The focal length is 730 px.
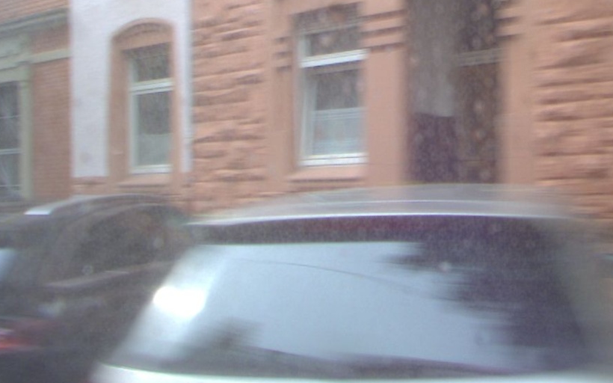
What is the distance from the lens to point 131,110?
12455 millimetres

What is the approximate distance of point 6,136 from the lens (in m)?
14.6

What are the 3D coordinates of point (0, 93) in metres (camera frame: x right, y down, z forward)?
(-5.60, -1.75, 14.80)

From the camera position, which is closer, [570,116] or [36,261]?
[36,261]

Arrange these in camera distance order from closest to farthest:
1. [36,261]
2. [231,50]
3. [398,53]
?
[36,261]
[398,53]
[231,50]

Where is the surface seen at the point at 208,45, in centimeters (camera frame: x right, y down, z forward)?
(-133, -197, 1066)

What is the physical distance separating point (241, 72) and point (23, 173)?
5.64 metres

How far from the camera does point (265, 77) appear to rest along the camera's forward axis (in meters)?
9.95

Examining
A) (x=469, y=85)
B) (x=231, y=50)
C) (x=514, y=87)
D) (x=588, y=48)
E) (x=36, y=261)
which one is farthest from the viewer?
(x=231, y=50)

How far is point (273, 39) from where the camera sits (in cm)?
982

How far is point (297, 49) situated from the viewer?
9742 mm

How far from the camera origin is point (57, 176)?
1335 cm

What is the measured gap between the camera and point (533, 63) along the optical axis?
7407mm

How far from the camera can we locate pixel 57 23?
13303 millimetres

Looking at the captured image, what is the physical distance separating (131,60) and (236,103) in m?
2.98

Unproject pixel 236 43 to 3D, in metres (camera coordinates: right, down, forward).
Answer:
(-0.91, -1.93, 10.25)

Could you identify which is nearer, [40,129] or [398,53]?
[398,53]

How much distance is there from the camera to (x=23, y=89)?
13955 millimetres

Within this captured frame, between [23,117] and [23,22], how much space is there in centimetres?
159

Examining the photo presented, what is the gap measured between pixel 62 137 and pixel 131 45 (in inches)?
86.4

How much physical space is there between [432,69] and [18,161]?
8.71 meters

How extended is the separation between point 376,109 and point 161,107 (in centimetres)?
503

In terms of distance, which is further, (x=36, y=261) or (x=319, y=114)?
(x=319, y=114)
